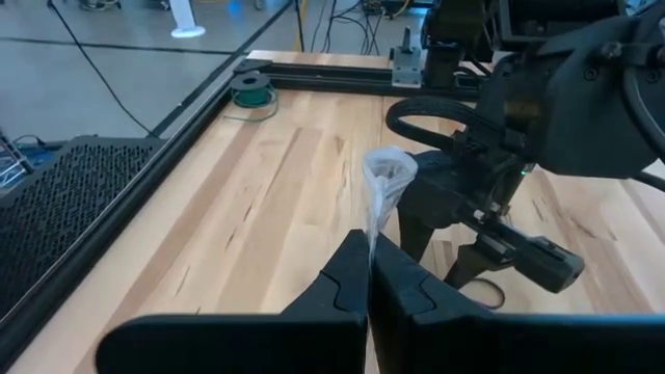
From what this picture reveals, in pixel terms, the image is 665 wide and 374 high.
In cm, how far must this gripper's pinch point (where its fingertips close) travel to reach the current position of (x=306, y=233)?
26.5

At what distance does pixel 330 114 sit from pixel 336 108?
22mm

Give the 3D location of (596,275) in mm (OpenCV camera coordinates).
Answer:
(256, 84, 326)

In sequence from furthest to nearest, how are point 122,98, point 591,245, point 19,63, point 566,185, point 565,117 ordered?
point 19,63, point 122,98, point 566,185, point 591,245, point 565,117

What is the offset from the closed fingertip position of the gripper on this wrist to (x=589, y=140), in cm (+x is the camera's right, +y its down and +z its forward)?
(11.6, -4.4, 5.5)

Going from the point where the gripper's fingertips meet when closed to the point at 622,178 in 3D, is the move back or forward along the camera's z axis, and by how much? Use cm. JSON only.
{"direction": "forward", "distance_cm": 5.7}

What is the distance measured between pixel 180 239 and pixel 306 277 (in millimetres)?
148

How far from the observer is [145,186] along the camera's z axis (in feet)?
1.347

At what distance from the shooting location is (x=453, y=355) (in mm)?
45

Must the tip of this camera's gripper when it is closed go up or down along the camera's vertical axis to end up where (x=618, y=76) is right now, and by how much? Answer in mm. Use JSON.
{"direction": "up", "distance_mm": 72}

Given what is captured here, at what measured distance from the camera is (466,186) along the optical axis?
220 millimetres

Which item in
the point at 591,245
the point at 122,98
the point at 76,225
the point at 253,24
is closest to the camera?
the point at 591,245

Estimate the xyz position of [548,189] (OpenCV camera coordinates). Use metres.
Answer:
(0.266, -0.001, 0.418)

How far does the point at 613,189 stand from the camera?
1.367ft

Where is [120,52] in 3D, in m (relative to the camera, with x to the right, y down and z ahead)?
(-1.905, -1.220, 2.949)

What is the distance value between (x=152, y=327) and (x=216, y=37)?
3.636 m

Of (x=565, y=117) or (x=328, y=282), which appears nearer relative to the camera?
(x=328, y=282)

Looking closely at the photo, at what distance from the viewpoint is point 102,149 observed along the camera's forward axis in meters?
0.752

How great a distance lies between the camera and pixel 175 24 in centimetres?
350.4

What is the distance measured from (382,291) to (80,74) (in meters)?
3.357

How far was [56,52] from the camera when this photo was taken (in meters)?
2.950

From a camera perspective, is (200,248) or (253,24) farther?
(253,24)

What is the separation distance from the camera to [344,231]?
37.2cm

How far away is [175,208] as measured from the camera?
399mm

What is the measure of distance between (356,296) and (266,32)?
11.856 feet

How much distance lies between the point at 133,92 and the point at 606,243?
273.4cm

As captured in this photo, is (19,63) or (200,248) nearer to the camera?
(200,248)
